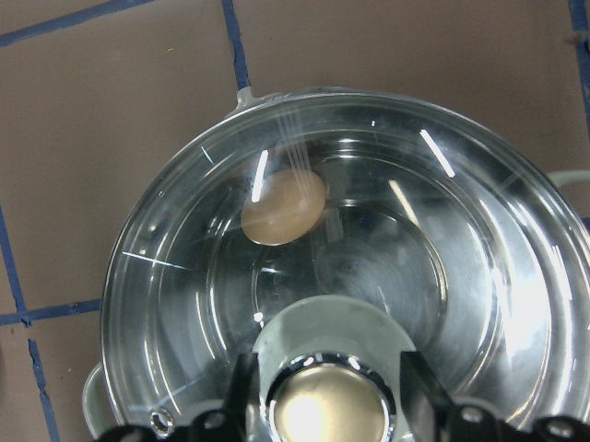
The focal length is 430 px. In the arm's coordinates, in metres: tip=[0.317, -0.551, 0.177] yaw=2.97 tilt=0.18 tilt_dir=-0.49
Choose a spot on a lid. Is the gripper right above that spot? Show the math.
Lid: at (501, 271)
Where the gripper would land: (329, 378)
Gap right in the image ≈ 0.088 m
Gap up in the image ≈ 0.026 m
Image right, in the arm's axes = (cos(yaw), sin(yaw)) = (cos(2.97), sin(2.97)) = (-0.985, 0.171)
Image up, in the arm's axes = (-sin(yaw), cos(yaw)) = (-0.171, -0.985)
Move = gap right × image right + gap up × image up = 0.088 × (-0.985, 0.171) + 0.026 × (-0.171, -0.985) = (-0.091, -0.011) m
Goal = tip + move = (0.317, -0.551) + (-0.091, -0.011) = (0.226, -0.562) m
Length of the move = √((-0.091)² + (-0.011)²) = 0.092 m
Lined up (within 0.02 m)? 0.092 ≥ 0.02, so no
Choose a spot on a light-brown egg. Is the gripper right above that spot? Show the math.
Light-brown egg: at (279, 215)
Where the gripper would land: (329, 378)
Gap right in the image ≈ -0.040 m
Gap up in the image ≈ 0.058 m
Image right, in the arm's axes = (cos(yaw), sin(yaw)) = (cos(2.97), sin(2.97)) = (-0.985, 0.171)
Image up, in the arm's axes = (-sin(yaw), cos(yaw)) = (-0.171, -0.985)
Move = gap right × image right + gap up × image up = -0.040 × (-0.985, 0.171) + 0.058 × (-0.171, -0.985) = (0.029, -0.064) m
Goal = tip + move = (0.317, -0.551) + (0.029, -0.064) = (0.346, -0.615) m
Length of the move = √(0.029² + (-0.064)²) = 0.070 m
Lined up (within 0.02 m)? 0.070 ≥ 0.02, so no
